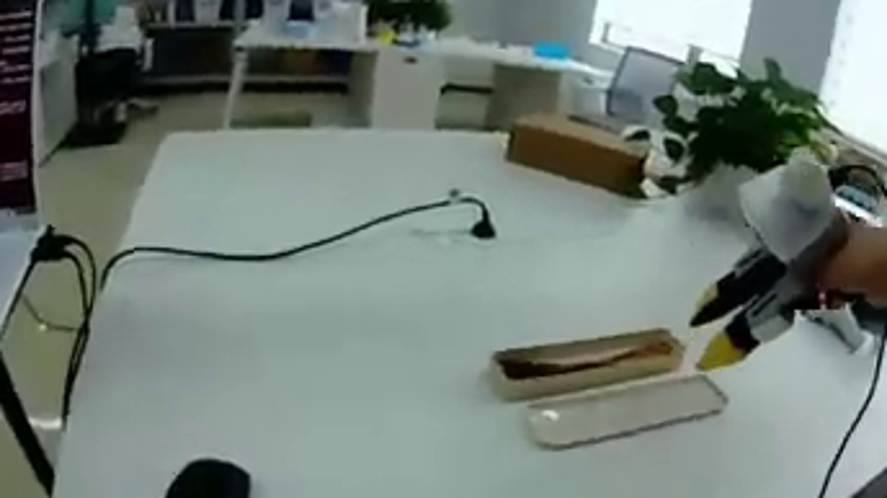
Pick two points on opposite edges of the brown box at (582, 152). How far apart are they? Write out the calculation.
True span: about 30.0 cm
Endpoints: (510, 131), (641, 170)
Apparent span = sqrt((641 - 510)^2 + (170 - 131)^2) = 137 px
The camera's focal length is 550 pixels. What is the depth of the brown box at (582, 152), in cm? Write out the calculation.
Distance from the camera = focal length * true span / apparent span = 550 * 30.0 / 137 = 120.4 cm
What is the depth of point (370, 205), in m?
0.88
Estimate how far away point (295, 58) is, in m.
4.82
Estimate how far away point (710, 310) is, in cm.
48.1
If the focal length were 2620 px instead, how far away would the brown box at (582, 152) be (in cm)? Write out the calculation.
Distance from the camera = focal length * true span / apparent span = 2620 * 30.0 / 137 = 573.7 cm
